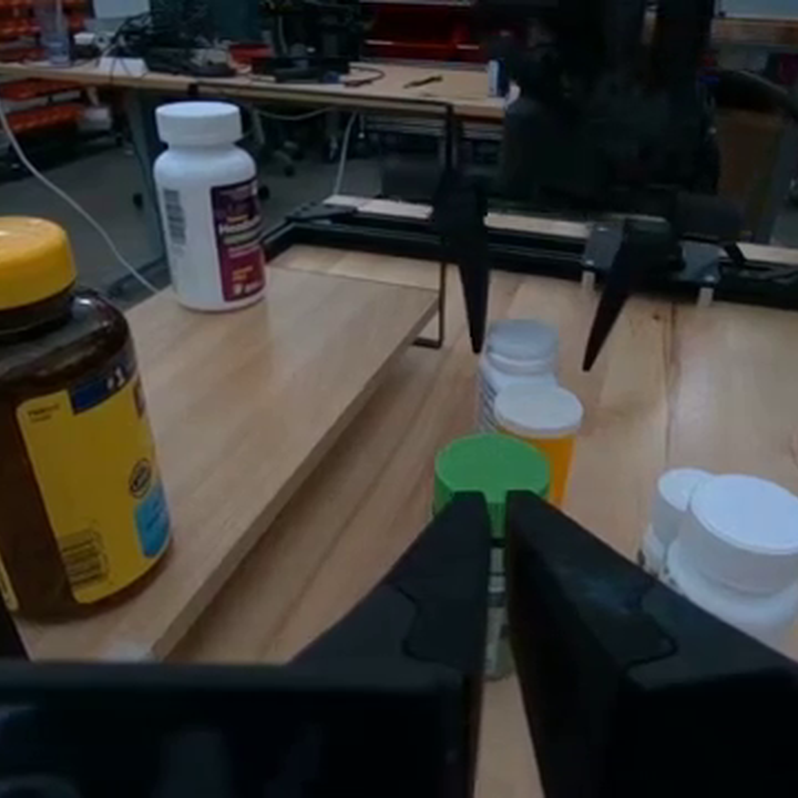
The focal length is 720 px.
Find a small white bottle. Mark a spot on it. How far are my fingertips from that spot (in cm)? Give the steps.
Where the fingertips would meet: pixel (505, 531), depth: about 11.0 cm
Small white bottle: pixel (205, 169), depth: about 44.5 cm
Forward = object depth - fingertip depth = 44.5 - 11.0 = 33.5 cm
Right of the fingertips: about -15.6 cm
Down from the fingertips: about -16.6 cm
Distance = sqrt(forward^2 + right^2 + down^2) = sqrt(33.5^2 + (-15.6)^2 + (-16.6)^2) = 40.5 cm
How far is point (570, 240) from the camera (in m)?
0.746
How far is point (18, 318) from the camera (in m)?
0.218
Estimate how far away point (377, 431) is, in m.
0.467
